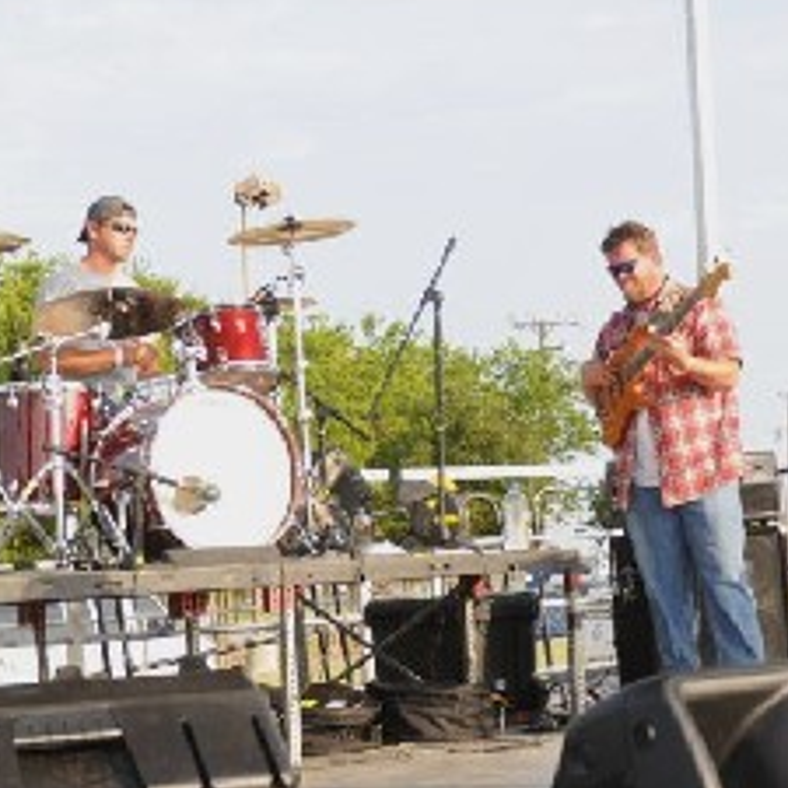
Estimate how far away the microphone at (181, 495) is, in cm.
737.9
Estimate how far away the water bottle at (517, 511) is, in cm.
862.9
